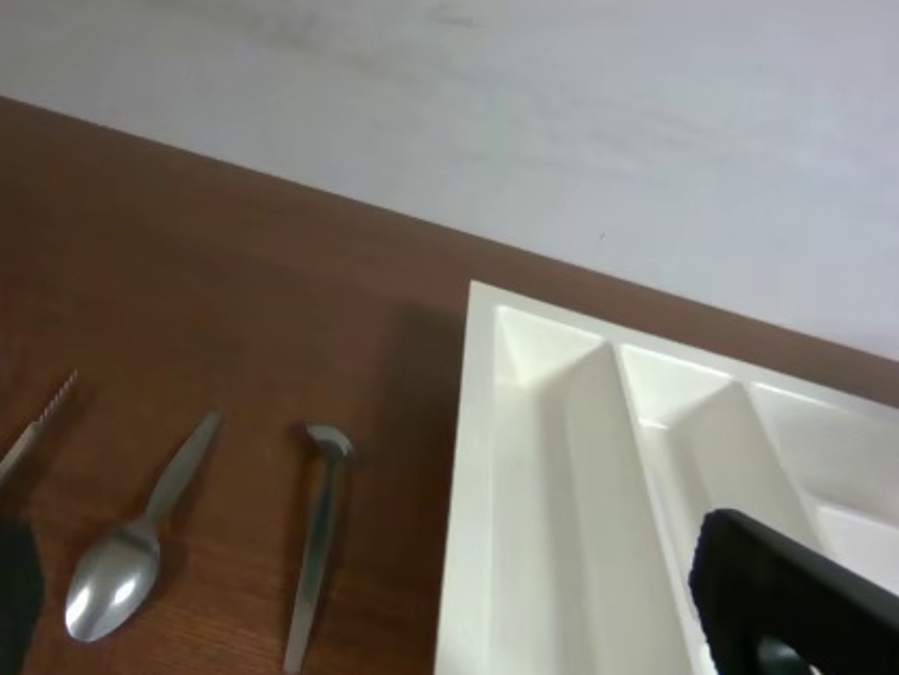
* **Wrist image vertical direction from the tool axis for the spoon @ (118, 567):** down
* **the spoon @ (118, 567) depth from viewpoint:** 255 mm
* **distance from fingertips to the short metal utensil @ (335, 446):** 260 mm
* **the spoon @ (118, 567) left or right of hand:** left
